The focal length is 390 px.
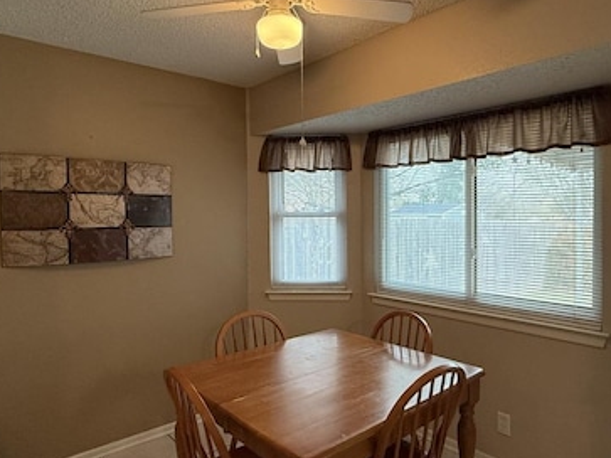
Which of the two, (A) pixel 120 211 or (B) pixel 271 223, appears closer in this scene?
(A) pixel 120 211

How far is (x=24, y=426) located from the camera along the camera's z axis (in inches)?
94.0

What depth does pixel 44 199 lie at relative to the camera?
7.81 ft

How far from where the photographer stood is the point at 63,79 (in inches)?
96.4

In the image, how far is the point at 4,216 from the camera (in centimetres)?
230

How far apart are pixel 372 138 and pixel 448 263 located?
1070mm

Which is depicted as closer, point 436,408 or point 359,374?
point 436,408

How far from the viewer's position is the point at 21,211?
2.33 m

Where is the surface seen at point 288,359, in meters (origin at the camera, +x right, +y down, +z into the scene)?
(-0.06, 0.66, 2.03)

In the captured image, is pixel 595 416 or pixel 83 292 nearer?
pixel 595 416

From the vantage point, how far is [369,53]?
84.1 inches

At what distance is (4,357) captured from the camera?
2331 millimetres

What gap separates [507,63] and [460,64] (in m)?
0.22

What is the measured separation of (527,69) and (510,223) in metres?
0.95

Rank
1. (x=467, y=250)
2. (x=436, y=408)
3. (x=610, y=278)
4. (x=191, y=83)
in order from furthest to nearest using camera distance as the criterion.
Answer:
(x=191, y=83) → (x=467, y=250) → (x=610, y=278) → (x=436, y=408)

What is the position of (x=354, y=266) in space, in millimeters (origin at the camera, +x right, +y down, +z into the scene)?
(412, 292, 3018)

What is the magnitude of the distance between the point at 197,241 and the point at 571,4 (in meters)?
2.54

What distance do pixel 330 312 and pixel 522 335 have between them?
1.40m

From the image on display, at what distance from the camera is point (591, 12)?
1.30m

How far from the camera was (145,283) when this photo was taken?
274 cm

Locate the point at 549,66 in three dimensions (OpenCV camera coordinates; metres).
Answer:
(1.03, -0.68, 1.50)

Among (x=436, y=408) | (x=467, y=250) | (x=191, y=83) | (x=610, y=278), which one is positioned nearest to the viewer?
(x=436, y=408)

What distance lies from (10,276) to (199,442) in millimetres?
1634
